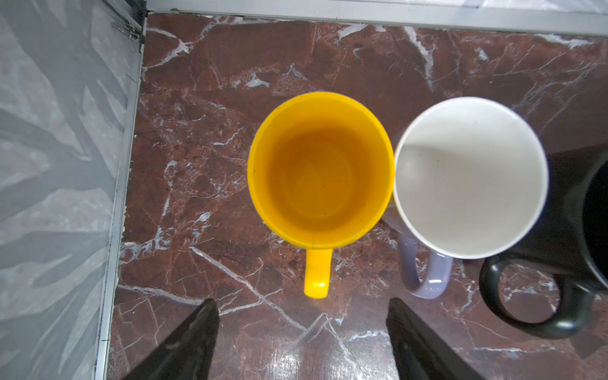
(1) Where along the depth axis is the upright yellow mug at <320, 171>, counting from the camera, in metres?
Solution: 0.208m
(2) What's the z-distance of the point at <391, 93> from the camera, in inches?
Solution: 8.4in
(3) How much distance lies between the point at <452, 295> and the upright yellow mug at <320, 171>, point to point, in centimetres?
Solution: 16.8cm
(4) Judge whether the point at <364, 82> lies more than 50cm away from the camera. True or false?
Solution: false
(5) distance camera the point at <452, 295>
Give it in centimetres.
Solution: 20.4cm
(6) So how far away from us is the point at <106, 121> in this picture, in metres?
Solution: 0.261m
